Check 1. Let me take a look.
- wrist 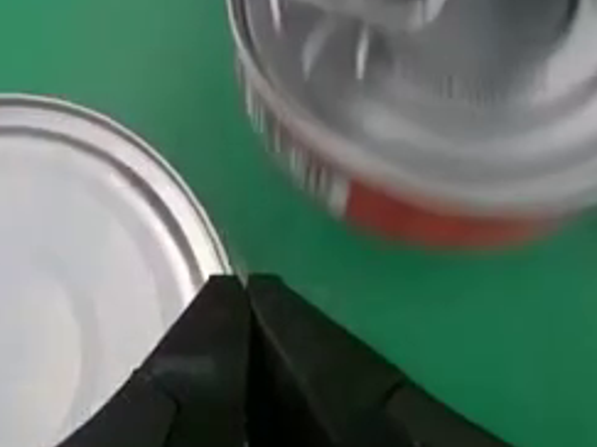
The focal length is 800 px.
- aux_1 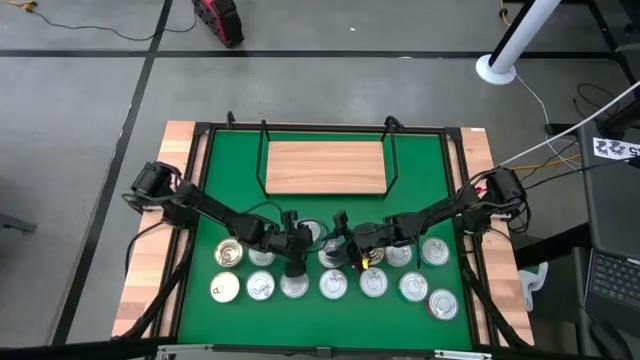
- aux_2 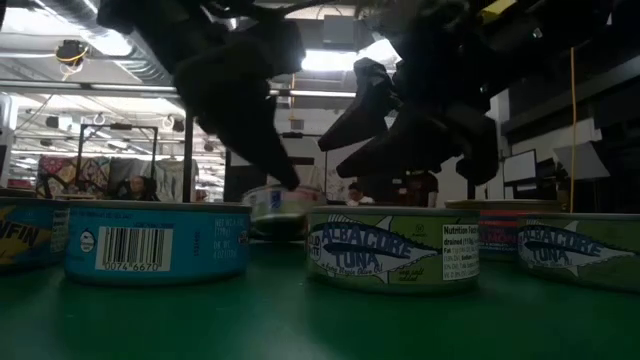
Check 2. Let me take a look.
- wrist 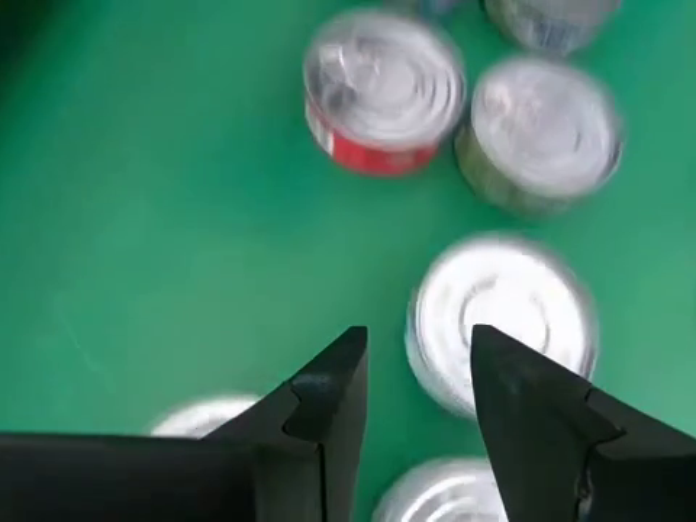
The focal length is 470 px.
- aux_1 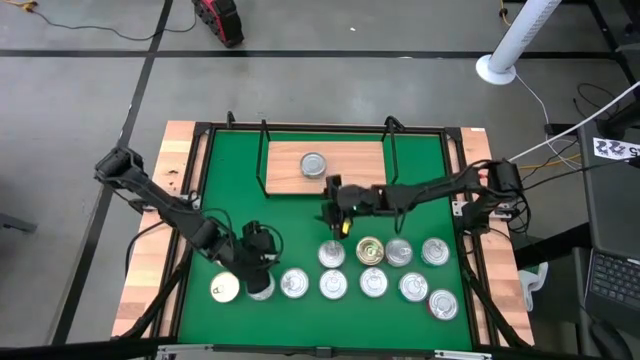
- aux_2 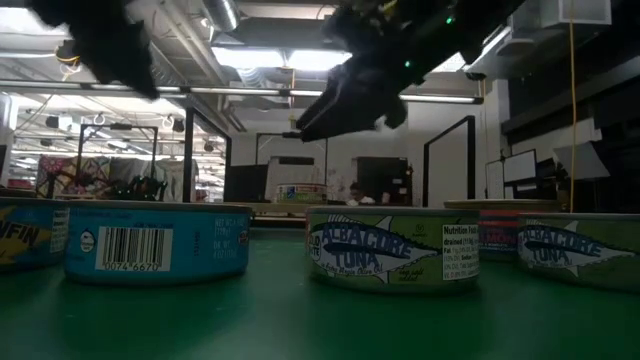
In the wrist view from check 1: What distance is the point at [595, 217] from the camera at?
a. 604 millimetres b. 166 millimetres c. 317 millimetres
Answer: b. 166 millimetres
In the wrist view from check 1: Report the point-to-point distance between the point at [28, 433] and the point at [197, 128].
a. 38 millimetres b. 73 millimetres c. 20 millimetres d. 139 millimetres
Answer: b. 73 millimetres
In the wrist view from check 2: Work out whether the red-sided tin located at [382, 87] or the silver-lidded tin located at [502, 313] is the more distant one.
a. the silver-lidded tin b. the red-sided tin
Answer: b. the red-sided tin
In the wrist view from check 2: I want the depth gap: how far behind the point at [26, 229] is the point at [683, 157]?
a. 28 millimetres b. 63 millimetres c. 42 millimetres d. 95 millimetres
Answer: b. 63 millimetres
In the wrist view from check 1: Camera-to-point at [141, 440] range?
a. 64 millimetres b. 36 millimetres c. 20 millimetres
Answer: a. 64 millimetres
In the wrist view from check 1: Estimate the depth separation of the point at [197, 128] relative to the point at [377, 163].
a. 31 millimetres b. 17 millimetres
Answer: a. 31 millimetres
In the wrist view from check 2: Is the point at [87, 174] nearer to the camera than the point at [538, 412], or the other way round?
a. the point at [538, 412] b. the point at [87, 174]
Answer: a. the point at [538, 412]
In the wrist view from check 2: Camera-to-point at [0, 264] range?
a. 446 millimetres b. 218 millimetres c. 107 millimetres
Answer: b. 218 millimetres
